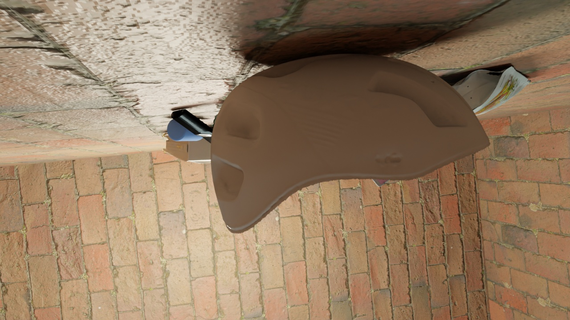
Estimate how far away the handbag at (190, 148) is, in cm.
124.3
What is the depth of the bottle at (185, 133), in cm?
90.8
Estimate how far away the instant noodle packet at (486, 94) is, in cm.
73.3
